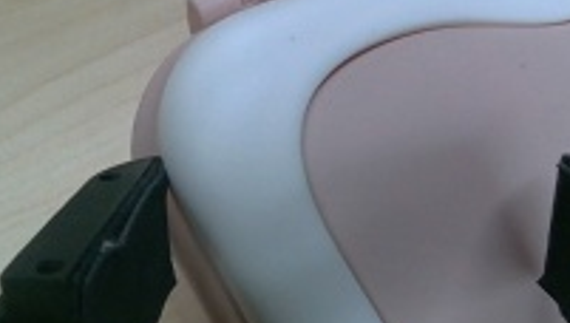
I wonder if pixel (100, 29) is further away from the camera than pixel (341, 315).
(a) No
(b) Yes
(b)
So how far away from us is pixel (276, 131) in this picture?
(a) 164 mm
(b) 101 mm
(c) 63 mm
(b)
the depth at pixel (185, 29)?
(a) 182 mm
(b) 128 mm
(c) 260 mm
(c)
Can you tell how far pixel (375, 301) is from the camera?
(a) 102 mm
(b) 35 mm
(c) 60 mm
(a)
